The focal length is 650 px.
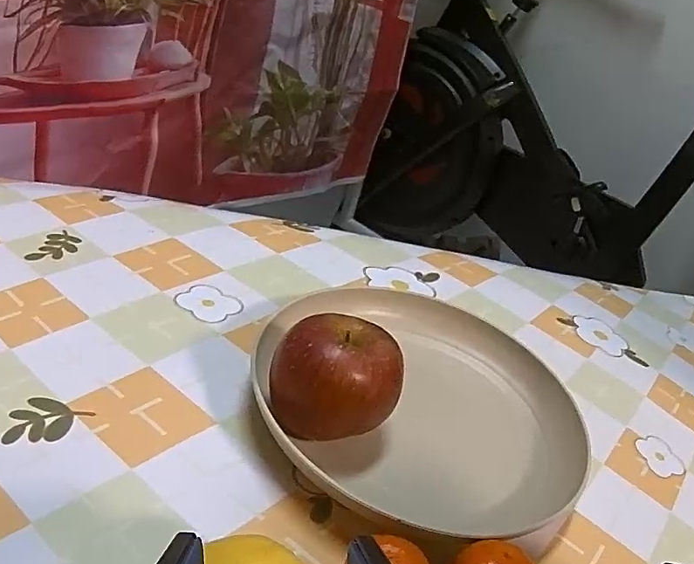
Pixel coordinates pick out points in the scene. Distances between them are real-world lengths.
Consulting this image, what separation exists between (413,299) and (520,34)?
135.7 centimetres

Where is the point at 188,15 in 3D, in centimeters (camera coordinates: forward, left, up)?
(90.6, 22.2, 40.8)

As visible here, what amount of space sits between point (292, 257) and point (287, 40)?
0.725 meters

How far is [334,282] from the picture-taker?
0.477 m

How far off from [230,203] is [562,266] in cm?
71.1

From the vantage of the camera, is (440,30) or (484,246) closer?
(440,30)

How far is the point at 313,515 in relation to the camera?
0.287m

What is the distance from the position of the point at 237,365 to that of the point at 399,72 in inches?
44.41

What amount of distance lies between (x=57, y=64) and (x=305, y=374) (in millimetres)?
690

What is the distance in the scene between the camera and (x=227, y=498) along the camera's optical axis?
282 mm

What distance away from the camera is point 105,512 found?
255 mm

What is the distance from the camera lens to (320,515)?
28.8cm

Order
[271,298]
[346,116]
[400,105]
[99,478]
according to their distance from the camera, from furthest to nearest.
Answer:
[400,105] → [346,116] → [271,298] → [99,478]

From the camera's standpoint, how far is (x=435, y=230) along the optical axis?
1.538 m

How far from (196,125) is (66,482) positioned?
85.5 cm

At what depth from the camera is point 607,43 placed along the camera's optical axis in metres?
1.410

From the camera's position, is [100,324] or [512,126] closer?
[100,324]

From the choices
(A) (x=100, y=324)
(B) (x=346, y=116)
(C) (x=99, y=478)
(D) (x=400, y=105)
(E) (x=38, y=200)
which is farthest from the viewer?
(D) (x=400, y=105)

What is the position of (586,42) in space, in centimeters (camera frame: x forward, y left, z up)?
(144.4, -58.4, 59.7)

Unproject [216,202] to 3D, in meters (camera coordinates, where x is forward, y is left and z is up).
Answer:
(1.162, 0.233, 0.146)

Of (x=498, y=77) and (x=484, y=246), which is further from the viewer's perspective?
(x=484, y=246)

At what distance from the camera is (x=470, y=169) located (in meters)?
1.419

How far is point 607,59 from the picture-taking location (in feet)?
4.658
